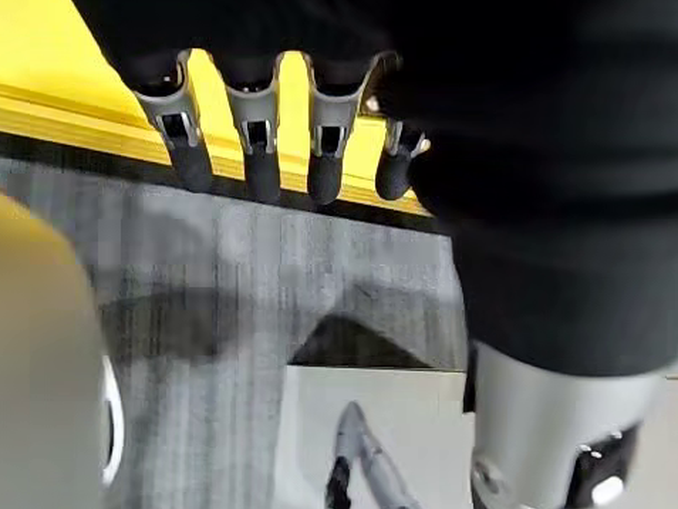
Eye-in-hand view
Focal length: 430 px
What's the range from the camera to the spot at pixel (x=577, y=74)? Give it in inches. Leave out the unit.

1.9

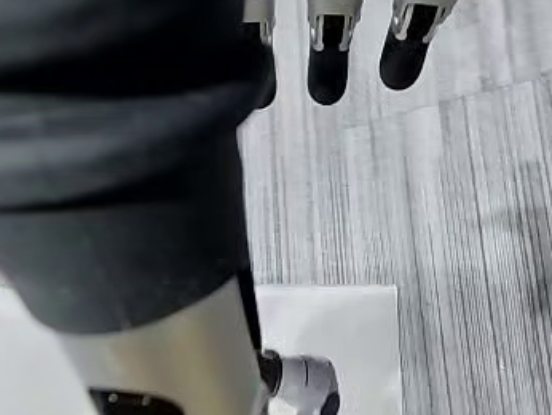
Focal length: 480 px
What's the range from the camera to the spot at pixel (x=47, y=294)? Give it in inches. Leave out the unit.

2.5

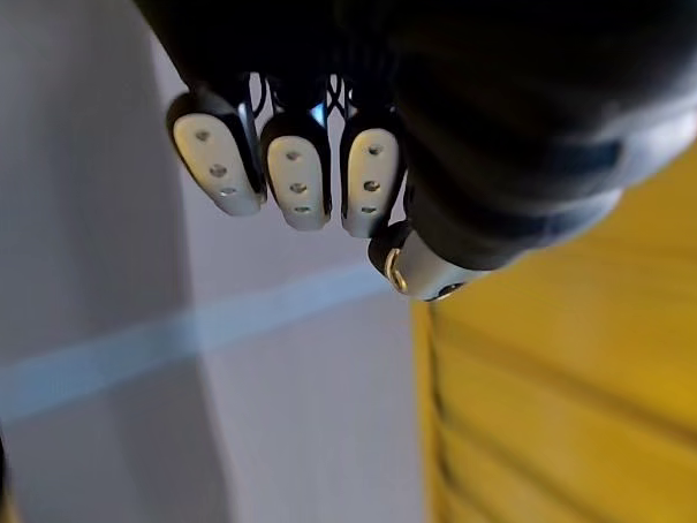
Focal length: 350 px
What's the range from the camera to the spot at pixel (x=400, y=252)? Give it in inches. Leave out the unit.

4.1

